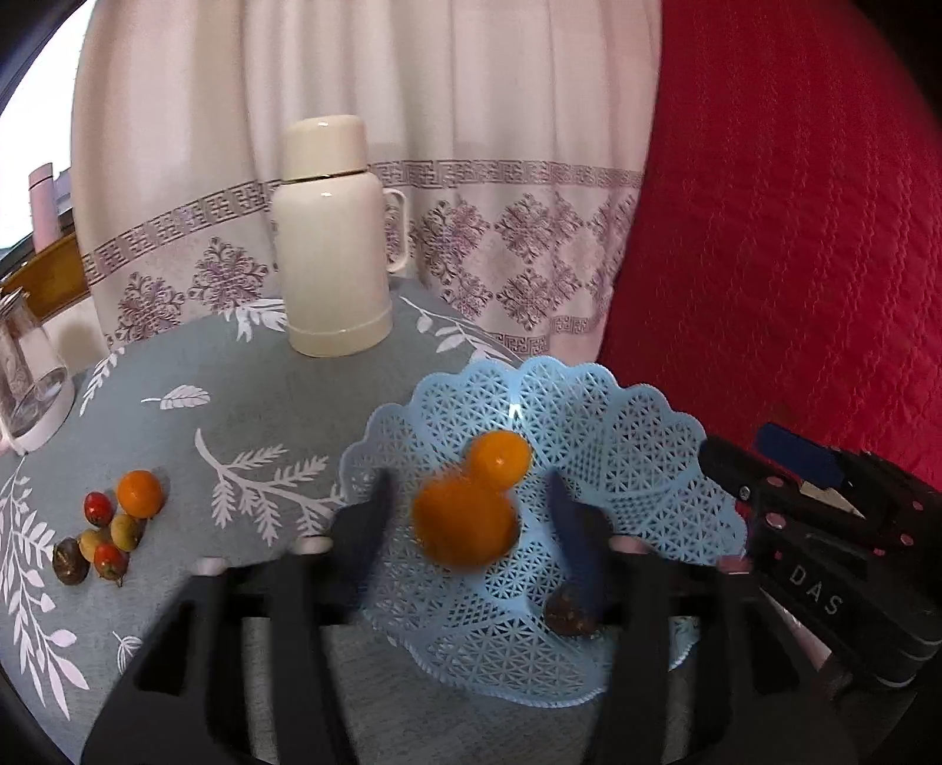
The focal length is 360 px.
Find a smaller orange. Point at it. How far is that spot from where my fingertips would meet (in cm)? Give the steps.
Where the fingertips would meet: at (466, 479), depth ~ 13.1 cm
Smaller orange: at (501, 456), depth ~ 21.5 cm
Ahead = object depth - fingertip depth = 21.5 - 13.1 = 8.4 cm
Right of the fingertips ~ 2.1 cm
Down from the fingertips ~ 0.8 cm
Total distance = sqrt(ahead**2 + right**2 + down**2) = sqrt(8.4**2 + 2.1**2 + 0.8**2) = 8.7 cm
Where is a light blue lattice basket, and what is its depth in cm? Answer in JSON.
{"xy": [623, 424], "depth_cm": 23.3}
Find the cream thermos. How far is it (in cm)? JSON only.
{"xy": [332, 241], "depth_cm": 30.4}
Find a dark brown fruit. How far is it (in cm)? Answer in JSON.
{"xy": [568, 615], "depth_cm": 13.8}
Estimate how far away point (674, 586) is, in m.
0.063
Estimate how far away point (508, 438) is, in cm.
22.3
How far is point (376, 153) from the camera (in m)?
0.507
